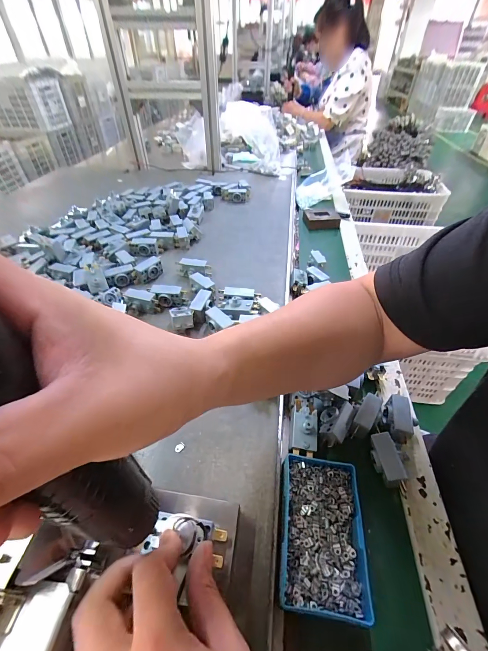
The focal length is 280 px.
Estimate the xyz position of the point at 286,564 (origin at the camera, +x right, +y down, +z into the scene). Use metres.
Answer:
(0.036, 0.203, 0.242)

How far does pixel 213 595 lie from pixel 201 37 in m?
1.007

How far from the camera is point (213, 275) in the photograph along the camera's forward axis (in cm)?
49.6

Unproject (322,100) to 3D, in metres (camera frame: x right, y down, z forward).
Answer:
(0.436, -1.248, 1.581)

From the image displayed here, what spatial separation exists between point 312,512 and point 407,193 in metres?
1.444

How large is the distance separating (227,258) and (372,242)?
75.8 centimetres

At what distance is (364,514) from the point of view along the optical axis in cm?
28.1

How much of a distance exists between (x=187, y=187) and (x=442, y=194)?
116.4 centimetres

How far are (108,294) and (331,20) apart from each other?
222.6 cm

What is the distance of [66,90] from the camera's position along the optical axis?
6.599ft

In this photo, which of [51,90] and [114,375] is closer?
[114,375]

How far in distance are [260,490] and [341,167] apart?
82.6 centimetres

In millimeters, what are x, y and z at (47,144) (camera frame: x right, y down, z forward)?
(-1351, -1245, 1957)

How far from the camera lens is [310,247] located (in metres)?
0.657

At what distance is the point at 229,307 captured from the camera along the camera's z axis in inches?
16.26

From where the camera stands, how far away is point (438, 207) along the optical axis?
1.269 metres

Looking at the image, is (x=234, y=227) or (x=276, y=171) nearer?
(x=234, y=227)

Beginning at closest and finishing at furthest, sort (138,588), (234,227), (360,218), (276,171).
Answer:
1. (138,588)
2. (234,227)
3. (276,171)
4. (360,218)

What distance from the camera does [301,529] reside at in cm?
26.3

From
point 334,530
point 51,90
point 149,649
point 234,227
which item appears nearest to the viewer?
point 149,649

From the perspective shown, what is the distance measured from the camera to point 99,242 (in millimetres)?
553

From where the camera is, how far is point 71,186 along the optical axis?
0.870 metres
